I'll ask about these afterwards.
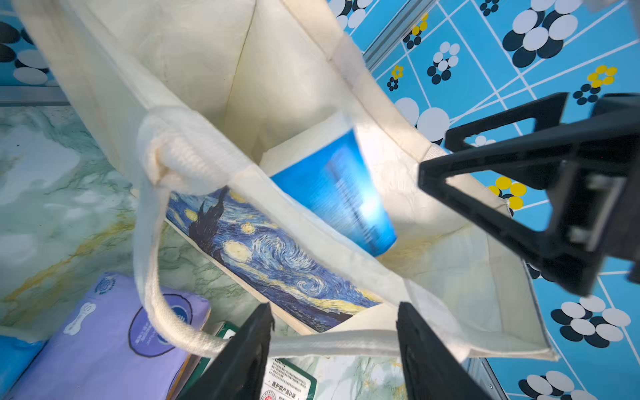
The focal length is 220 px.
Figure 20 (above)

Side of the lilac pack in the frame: left.
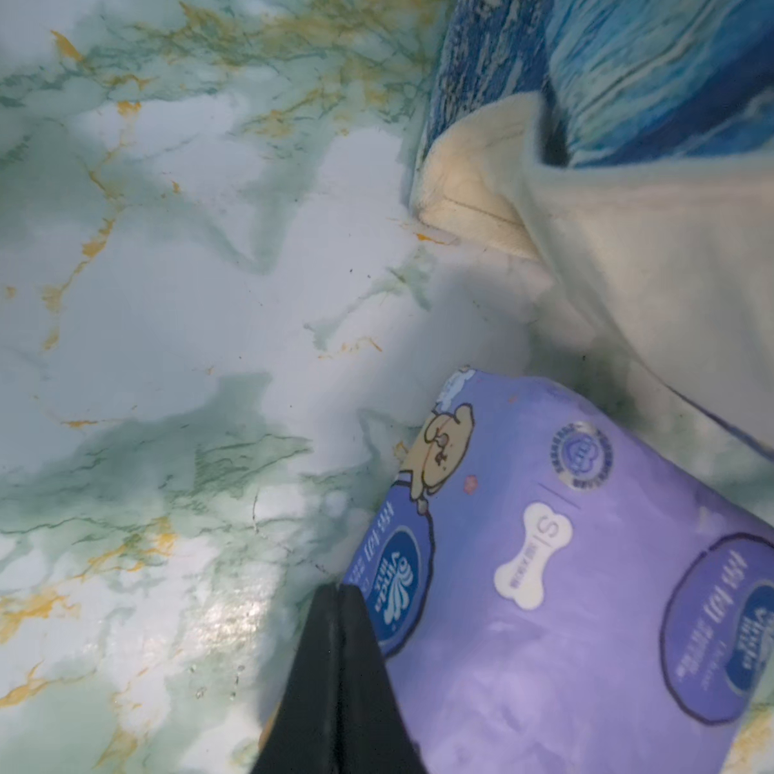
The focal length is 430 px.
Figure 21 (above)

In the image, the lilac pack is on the right.
